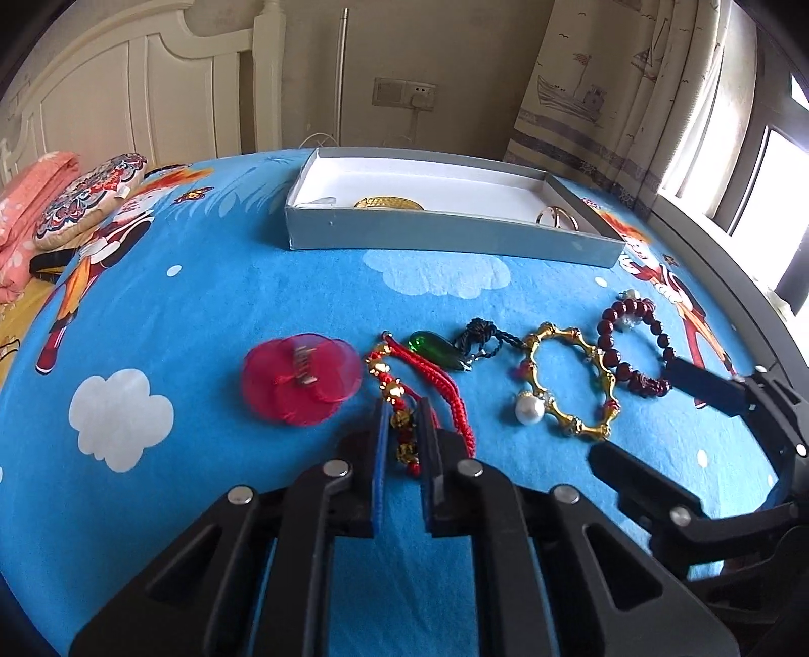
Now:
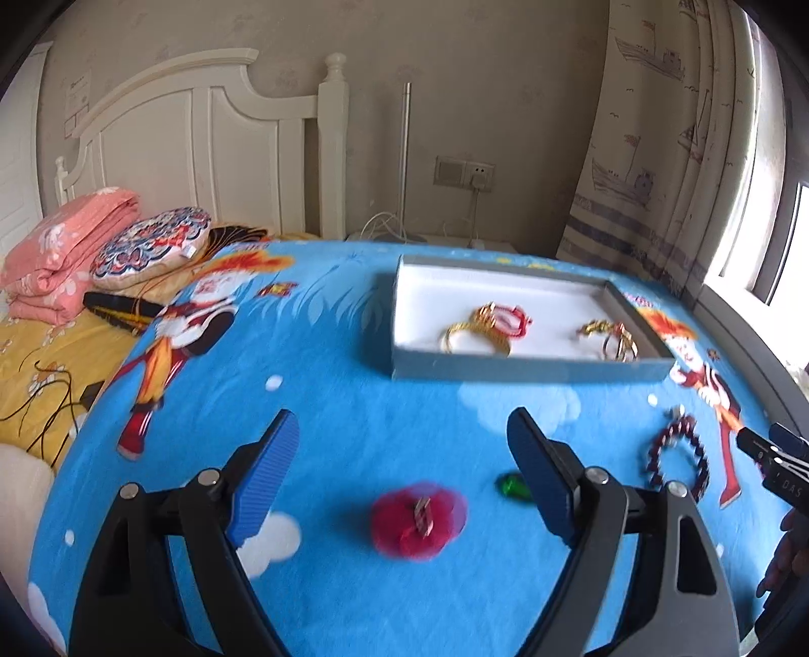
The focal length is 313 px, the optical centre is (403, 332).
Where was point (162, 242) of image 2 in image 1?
[97, 188]
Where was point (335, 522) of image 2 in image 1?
[211, 396]
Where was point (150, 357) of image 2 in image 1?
[71, 278]
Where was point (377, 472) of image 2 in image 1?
[261, 337]
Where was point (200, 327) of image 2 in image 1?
[118, 241]
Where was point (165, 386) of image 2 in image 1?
[81, 299]
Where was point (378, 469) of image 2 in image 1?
[263, 333]
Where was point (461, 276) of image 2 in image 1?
[382, 164]
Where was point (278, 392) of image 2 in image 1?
[176, 278]
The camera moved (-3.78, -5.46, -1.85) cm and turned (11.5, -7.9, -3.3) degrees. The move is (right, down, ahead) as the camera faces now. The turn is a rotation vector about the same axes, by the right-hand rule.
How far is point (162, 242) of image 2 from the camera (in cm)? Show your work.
Match in image 1: (97, 188)
Lens distortion: too large to triangulate
Depth by eye: about 51.6 cm
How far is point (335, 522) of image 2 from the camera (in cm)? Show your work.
Match in image 1: (211, 396)
Lens distortion: too large to triangulate
Depth by eye: about 14.6 cm
